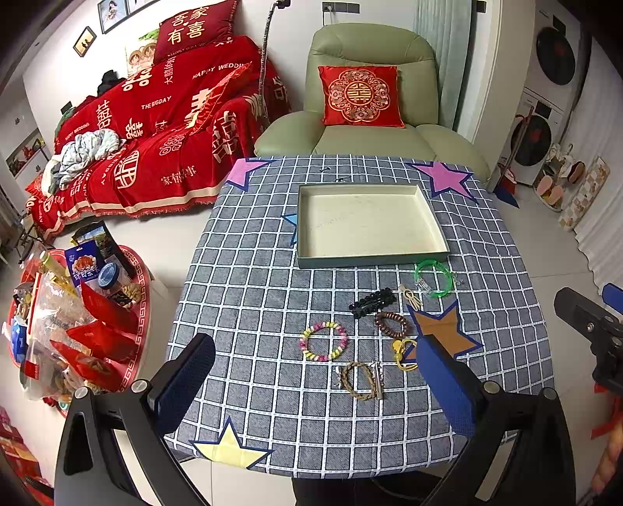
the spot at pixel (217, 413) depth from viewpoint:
29.8 cm
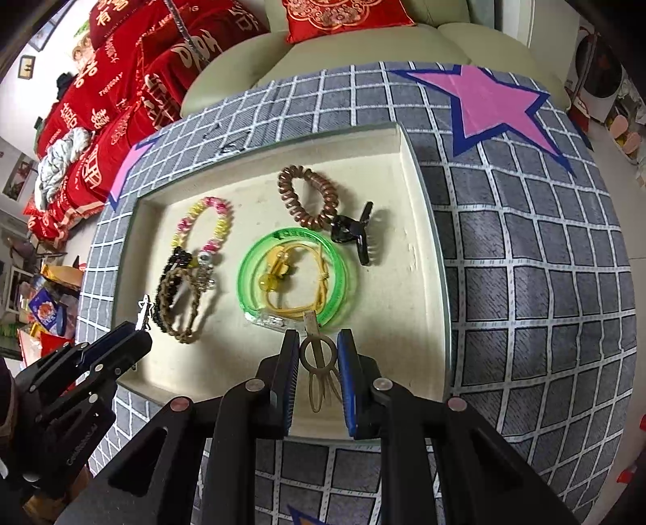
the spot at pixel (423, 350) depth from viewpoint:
14.2 cm
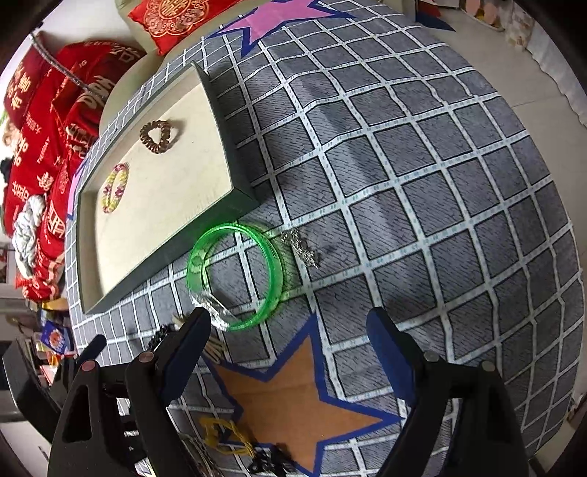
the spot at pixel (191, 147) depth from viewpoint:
19.2 cm
